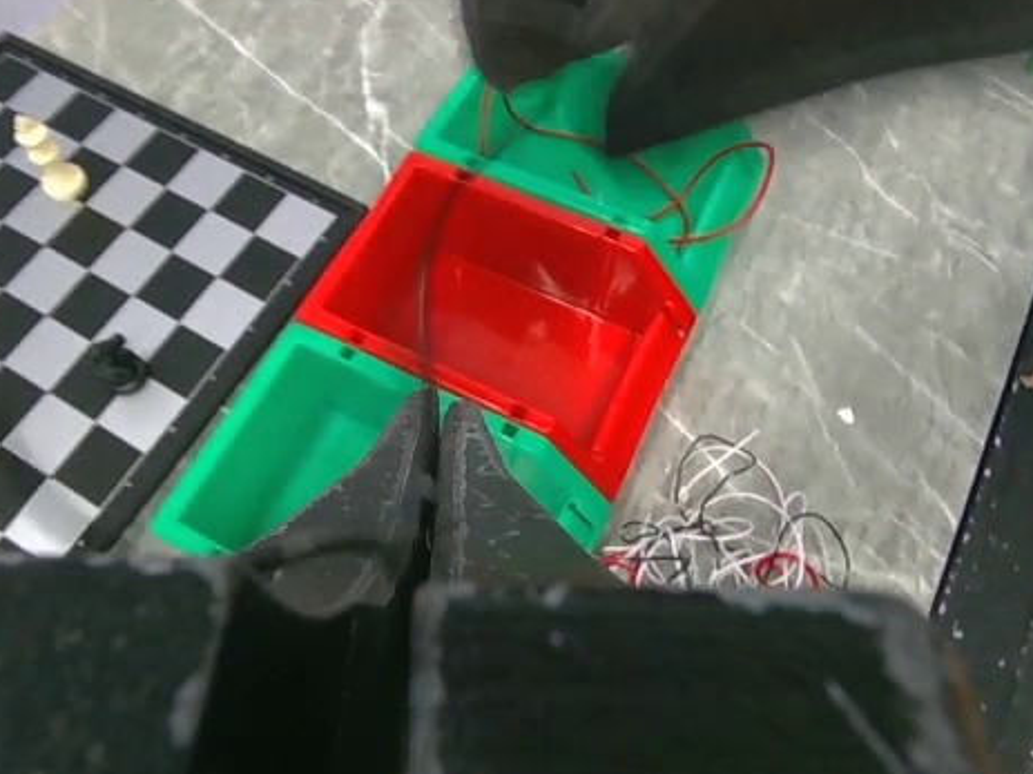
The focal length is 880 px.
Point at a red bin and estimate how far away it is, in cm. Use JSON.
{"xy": [518, 297], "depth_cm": 52.8}
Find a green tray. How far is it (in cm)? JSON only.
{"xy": [266, 453], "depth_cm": 44.5}
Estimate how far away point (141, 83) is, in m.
0.62
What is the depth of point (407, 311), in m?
0.53
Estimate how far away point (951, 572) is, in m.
0.45
